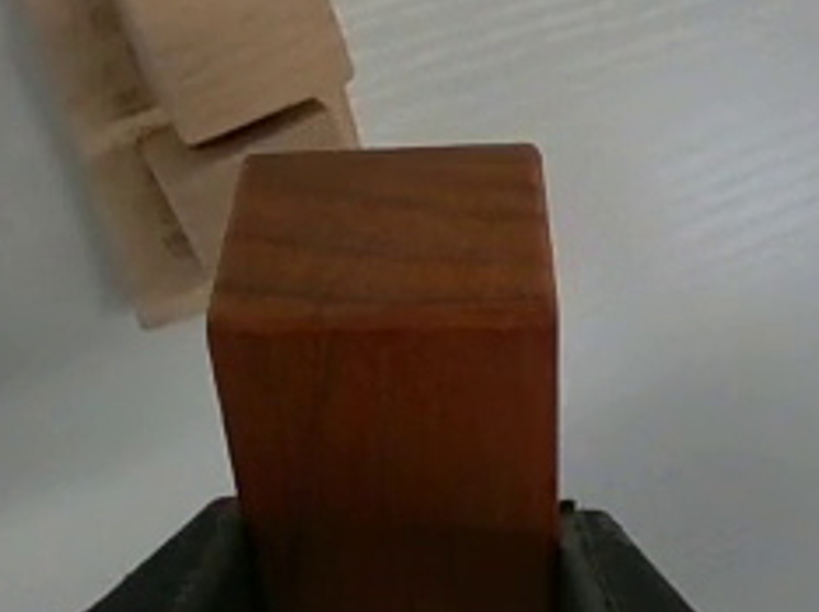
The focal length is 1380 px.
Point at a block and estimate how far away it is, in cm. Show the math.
Location: (383, 306)
Opposite edges: (232, 457), (553, 448)
Size in the image = √((553 - 232)² + (457 - 448)²) = 321 px
True size ≈ 2.9 cm
Depth = focal length × true size / size in the image = 1380 × 2.9 / 321 = 12.5 cm
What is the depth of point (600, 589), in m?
0.11
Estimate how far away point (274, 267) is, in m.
0.12
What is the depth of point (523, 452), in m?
0.12
